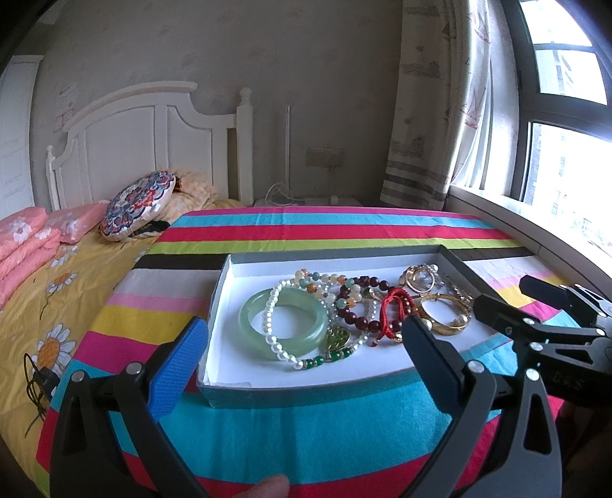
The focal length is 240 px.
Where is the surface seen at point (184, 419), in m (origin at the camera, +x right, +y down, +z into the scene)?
(-0.083, 0.115, 0.116)

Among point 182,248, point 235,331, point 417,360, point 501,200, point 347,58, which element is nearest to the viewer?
point 417,360

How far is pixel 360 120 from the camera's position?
100.8 centimetres

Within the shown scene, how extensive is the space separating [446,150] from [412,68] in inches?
17.86

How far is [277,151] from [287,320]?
3.284 feet

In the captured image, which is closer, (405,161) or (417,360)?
(417,360)

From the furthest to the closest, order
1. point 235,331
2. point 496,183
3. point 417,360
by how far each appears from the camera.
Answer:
1. point 496,183
2. point 235,331
3. point 417,360

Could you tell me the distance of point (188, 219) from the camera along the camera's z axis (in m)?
0.455

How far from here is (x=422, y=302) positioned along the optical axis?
0.230 metres

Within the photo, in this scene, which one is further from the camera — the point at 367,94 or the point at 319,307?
the point at 367,94

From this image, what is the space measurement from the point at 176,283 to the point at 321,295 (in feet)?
0.590

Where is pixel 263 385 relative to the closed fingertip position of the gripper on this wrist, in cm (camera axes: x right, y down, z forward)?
(-2.9, 6.1, 1.8)

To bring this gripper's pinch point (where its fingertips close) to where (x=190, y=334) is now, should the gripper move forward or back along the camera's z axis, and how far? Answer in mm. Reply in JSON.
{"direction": "back", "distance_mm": 39}

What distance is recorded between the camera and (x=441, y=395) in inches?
2.46

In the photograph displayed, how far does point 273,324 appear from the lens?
0.201 meters

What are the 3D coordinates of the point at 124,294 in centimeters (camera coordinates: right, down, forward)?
(-22.3, 5.2, 22.6)

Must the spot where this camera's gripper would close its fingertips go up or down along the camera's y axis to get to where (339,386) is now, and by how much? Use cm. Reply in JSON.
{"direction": "down", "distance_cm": 4.7}

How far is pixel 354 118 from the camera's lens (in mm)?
1000

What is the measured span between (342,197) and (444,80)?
76.9cm

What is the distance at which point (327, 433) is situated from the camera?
119 mm

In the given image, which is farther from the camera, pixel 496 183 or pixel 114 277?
pixel 496 183

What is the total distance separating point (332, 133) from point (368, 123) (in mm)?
192

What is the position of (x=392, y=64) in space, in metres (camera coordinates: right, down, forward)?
(0.452, -0.963, 0.861)

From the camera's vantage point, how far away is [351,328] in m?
0.199

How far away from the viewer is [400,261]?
294 millimetres

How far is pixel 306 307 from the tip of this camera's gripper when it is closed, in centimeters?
8.2

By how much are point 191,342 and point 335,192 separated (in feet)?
3.769
